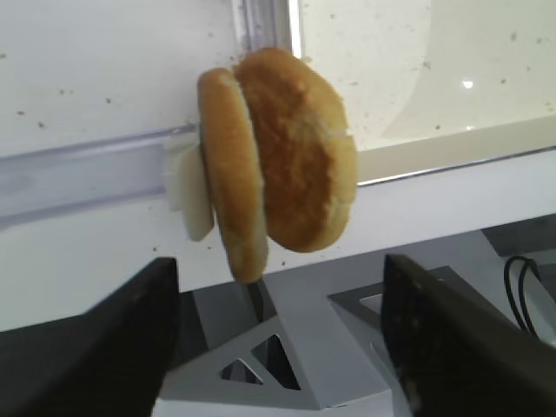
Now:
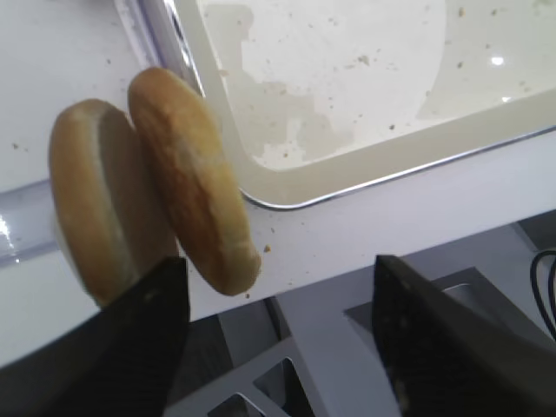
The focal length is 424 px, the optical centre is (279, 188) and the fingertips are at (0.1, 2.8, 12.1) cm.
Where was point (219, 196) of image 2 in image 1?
[341, 162]
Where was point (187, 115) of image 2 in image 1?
[319, 93]
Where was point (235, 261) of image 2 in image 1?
[334, 219]
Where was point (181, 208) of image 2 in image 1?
[274, 173]
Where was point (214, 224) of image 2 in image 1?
[326, 186]
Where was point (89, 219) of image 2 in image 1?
[245, 167]
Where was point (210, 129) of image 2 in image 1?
[339, 107]
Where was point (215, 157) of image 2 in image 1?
[343, 130]
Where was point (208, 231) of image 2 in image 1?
[308, 193]
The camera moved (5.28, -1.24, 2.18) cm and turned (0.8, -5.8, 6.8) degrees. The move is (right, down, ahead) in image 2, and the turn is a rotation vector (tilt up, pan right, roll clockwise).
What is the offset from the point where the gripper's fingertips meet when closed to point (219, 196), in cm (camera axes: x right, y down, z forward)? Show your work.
Match in image 1: (341, 162)
Lens distortion: small
Without the rotation = (341, 162) rotated by (-0.8, 5.8, -6.8) degrees = (382, 158)
Disparity in x = 382 - 219 = 163 px
Pixels from centre = 382 - 279 = 103 px
Depth = (focal length * move right - pixels from centre * move ahead) / disparity = (424 * 5.28 - 103 * 2.18) / 163 = (2238.72 - 224.54) / 163 = 2014.18 / 163 = 12.4 cm
Right of the camera = (x - centre x) * depth / focal length = (219 - 279) * 12.4 / 424 = -1.8 cm
Down from the camera = (y - centre y) * depth / focal length = (196 - 188) * 12.4 / 424 = 0.2 cm
From the fingertips = (right, down, depth) - fingertips = (-1.8, 0.2, 12.4) - (0.1, 2.8, 12.1) = (-1.9, -2.6, 0.3) cm
Would closing now pinch that exact spot? no
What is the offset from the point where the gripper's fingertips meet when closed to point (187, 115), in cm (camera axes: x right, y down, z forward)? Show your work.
Match in image 1: (319, 93)
Lens distortion: small
Without the rotation = (319, 93) rotated by (-0.8, 5.8, -6.8) degrees = (351, 91)
Disparity in x = 351 - 187 = 164 px
Pixels from centre = 351 - 279 = 72 px
Depth = (focal length * move right - pixels from centre * move ahead) / disparity = (424 * 5.28 - 72 * 2.18) / 164 = (2238.72 - 156.96) / 164 = 2081.76 / 164 = 12.7 cm
Right of the camera = (x - centre x) * depth / focal length = (187 - 279) * 12.7 / 424 = -2.8 cm
Down from the camera = (y - centre y) * depth / focal length = (115 - 188) * 12.7 / 424 = -2.2 cm
From the fingertips = (right, down, depth) - fingertips = (-2.8, -2.2, 12.7) - (0.1, 2.8, 12.1) = (-2.9, -5.0, 0.6) cm
Would closing now pinch that exact spot? no
